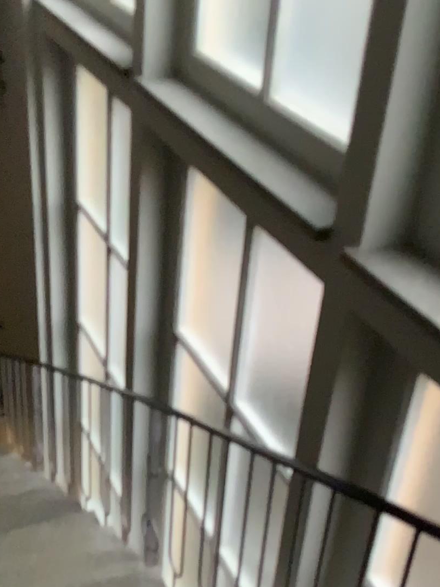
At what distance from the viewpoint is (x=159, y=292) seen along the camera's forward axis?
410 cm

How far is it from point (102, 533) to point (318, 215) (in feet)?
8.19

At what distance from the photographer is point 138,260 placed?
4.25 m

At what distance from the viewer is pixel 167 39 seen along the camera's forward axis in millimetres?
3556

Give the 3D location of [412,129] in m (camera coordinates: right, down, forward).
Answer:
(0.48, -0.41, 2.22)

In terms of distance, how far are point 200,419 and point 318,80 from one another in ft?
5.67

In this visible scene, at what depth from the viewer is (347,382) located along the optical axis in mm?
2548

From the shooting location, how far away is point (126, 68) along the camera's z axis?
12.9ft

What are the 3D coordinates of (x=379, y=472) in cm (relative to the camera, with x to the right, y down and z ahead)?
(50, 56, 267)

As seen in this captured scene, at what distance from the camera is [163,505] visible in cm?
357

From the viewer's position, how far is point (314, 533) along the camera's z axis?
2620 millimetres

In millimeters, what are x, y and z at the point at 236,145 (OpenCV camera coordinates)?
(56, -502, 2981)

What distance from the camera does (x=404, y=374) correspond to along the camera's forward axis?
2462 mm

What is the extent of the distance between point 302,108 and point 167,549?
1914 millimetres

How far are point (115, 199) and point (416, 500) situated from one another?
2663 millimetres

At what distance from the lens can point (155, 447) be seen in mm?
3785
